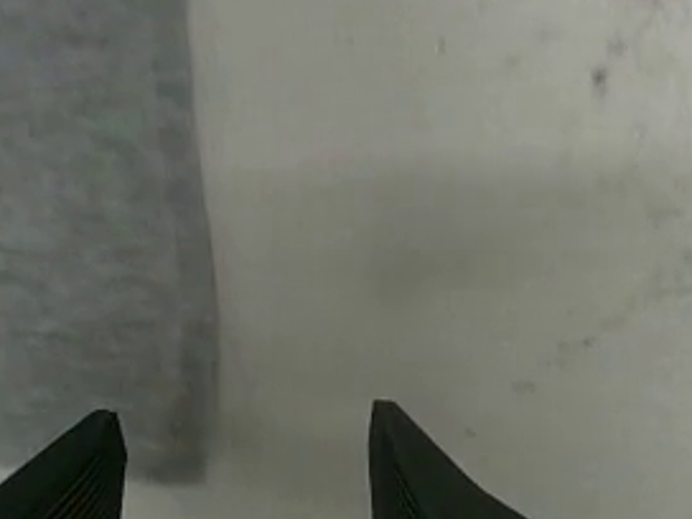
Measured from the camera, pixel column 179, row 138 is 16.9 cm away.
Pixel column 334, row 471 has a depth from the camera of 17.2 cm.
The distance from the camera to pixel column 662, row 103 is 15.0 cm.
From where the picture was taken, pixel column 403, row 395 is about 16.7 cm away.
